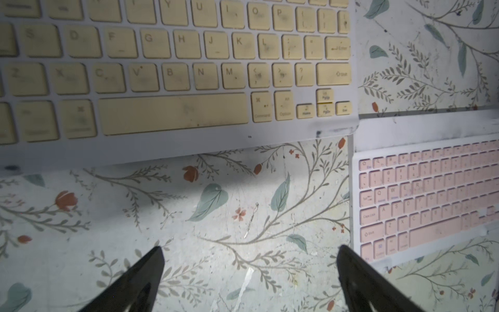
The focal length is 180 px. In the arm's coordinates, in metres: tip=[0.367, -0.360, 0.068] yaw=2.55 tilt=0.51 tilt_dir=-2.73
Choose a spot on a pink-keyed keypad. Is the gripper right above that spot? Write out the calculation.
Pink-keyed keypad: pixel (427, 199)
Spot straight below the gripper: (232, 219)
Offset right in the picture: about 0.222 m
Offset up in the picture: about -0.002 m
Picture right, in the arm's axes = (cos(yaw), sin(yaw)) = (cos(2.55), sin(2.55)) = (-0.830, 0.558)
Picture up, in the arm's axes = (-sin(yaw), cos(yaw)) = (-0.558, -0.830)
Move = offset right * picture right + offset up * picture up = 0.222 * (-0.830, 0.558) + (-0.002) * (-0.558, -0.830) = (-0.183, 0.126) m
Target = tip + move = (0.367, -0.360) + (-0.183, 0.126) = (0.184, -0.234) m
Distance to move = sqrt((-0.183)^2 + 0.126^2) = 0.222 m
Lined up (within 0.02 m)? 0.222 >= 0.02, so no
